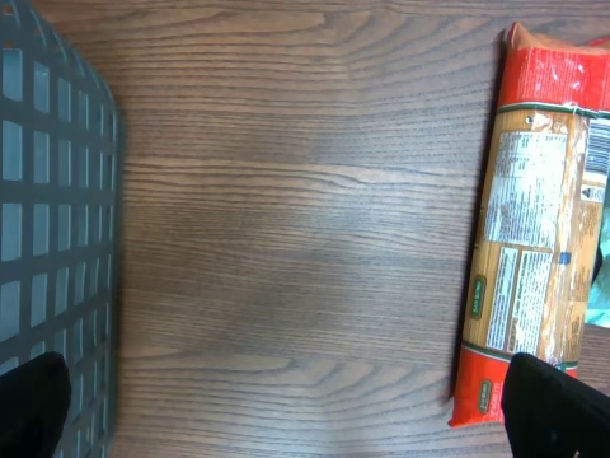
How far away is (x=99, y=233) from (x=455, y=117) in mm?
294

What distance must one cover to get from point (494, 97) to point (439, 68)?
5.0cm

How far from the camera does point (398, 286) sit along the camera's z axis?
34.6 centimetres

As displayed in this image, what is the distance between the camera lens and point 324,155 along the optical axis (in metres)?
0.343

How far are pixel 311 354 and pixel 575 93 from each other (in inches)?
10.93

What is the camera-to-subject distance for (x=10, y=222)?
0.196m

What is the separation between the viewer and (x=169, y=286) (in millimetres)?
352

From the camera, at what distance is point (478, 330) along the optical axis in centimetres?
32.0

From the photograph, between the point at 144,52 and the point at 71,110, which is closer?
the point at 71,110

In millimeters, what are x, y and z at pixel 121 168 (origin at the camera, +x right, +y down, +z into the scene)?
(-157, -52, 343)

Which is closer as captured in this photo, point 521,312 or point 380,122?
point 521,312

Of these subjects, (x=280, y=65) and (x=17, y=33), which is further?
(x=280, y=65)

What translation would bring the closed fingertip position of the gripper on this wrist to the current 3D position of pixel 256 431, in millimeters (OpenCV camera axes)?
(-36, 142, 260)

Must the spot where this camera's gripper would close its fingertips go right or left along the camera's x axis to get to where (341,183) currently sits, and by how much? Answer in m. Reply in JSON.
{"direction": "right", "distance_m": 0.036}

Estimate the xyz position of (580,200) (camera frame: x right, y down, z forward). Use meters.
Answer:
(0.195, -0.020, 0.303)

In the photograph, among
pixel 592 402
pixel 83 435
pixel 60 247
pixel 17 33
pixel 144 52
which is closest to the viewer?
pixel 592 402

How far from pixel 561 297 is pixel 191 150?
0.305m

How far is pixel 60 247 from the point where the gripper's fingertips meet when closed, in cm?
21.0

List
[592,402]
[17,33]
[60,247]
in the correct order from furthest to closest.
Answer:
[60,247] → [17,33] → [592,402]

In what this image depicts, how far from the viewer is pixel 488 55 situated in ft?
1.102

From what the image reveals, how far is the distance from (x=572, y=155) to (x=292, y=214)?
0.208 metres

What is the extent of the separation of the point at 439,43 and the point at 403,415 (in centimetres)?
30.6

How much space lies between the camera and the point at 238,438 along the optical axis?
1.167 feet

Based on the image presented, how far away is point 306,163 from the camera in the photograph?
343 millimetres

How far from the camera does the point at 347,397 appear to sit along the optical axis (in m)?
0.351

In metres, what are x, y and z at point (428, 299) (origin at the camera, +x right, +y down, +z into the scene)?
(0.101, 0.058, 0.346)

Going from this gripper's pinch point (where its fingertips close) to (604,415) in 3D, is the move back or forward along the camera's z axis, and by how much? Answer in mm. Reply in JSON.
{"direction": "back", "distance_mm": 27}
